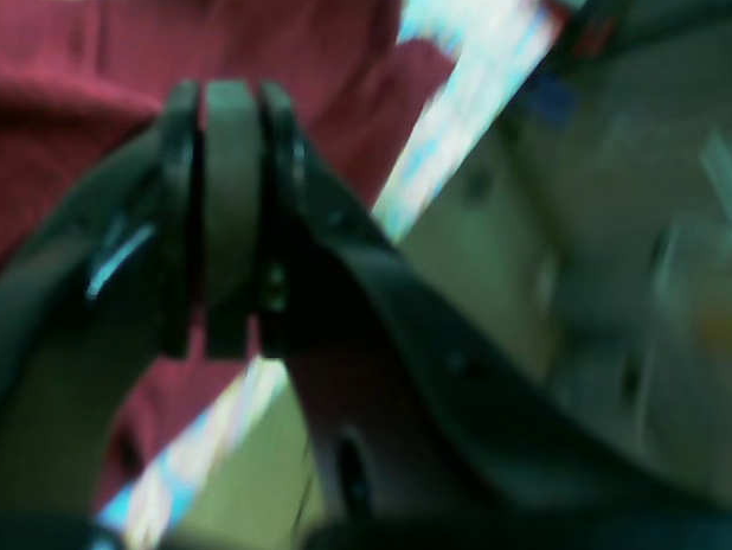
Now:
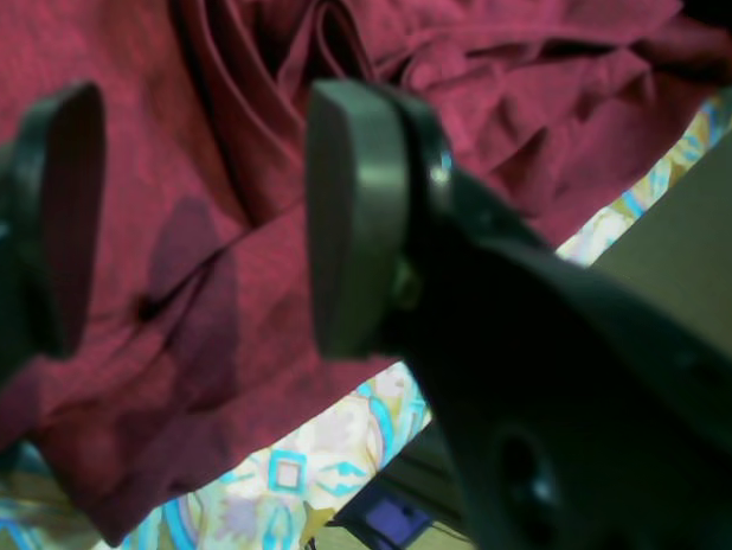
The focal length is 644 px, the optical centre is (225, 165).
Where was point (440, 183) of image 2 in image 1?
on the gripper
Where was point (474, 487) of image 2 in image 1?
on the gripper
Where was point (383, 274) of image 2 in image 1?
on the gripper
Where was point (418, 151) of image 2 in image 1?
on the gripper
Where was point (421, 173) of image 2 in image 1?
on the gripper
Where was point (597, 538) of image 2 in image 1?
on the gripper
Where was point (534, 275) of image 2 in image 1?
on the gripper
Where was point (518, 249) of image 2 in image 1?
on the gripper
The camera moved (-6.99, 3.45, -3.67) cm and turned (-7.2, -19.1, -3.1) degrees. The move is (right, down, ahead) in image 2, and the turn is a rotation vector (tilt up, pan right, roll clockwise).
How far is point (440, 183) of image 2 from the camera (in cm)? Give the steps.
Same point in image 1: it moves with the camera, so can't triangulate
Depth by eye: about 8.4 cm
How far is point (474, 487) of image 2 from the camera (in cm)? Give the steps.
Same point in image 1: it moves with the camera, so can't triangulate
Depth by eye: about 7.8 cm
